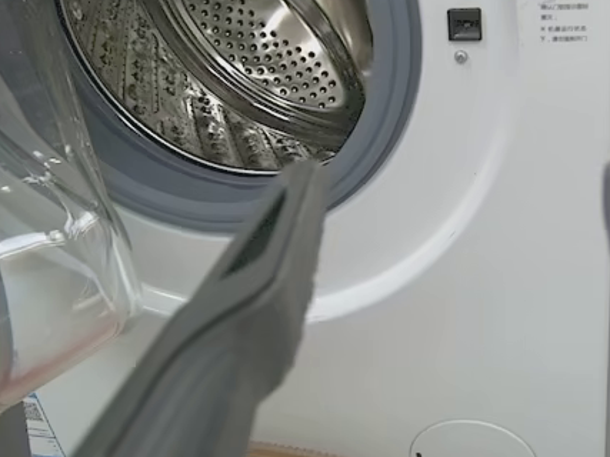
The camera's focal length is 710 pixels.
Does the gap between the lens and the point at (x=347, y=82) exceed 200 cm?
no

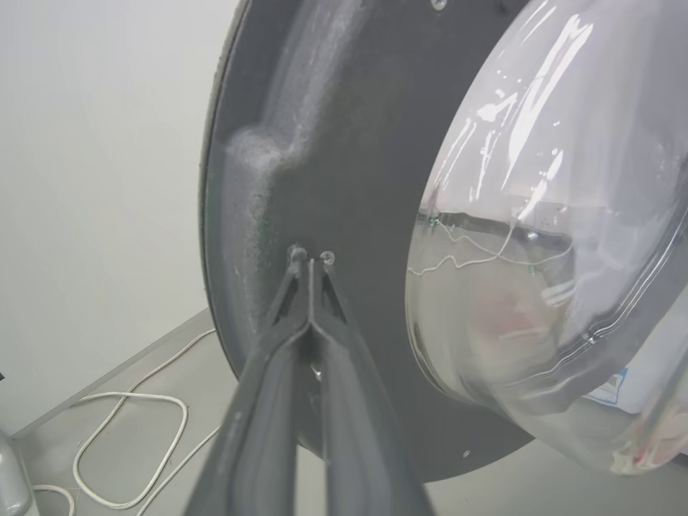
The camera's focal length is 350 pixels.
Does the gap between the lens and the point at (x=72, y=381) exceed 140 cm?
no

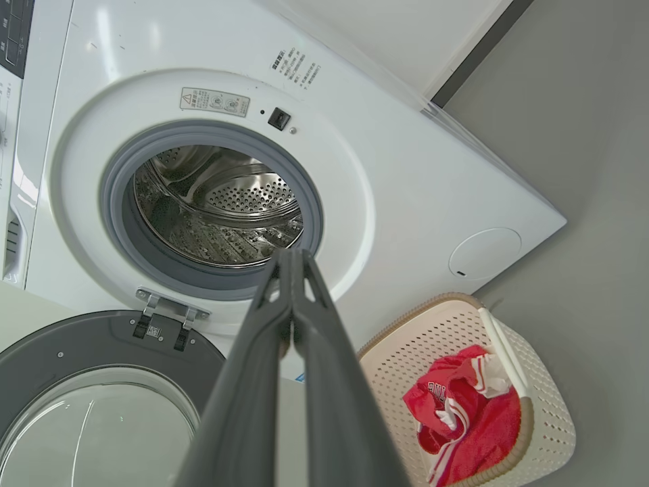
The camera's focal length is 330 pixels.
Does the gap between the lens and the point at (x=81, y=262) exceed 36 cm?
yes

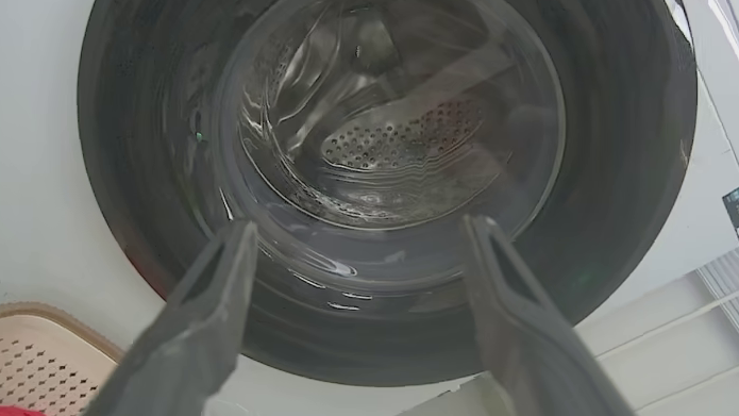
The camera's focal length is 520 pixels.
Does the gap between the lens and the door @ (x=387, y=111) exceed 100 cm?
no

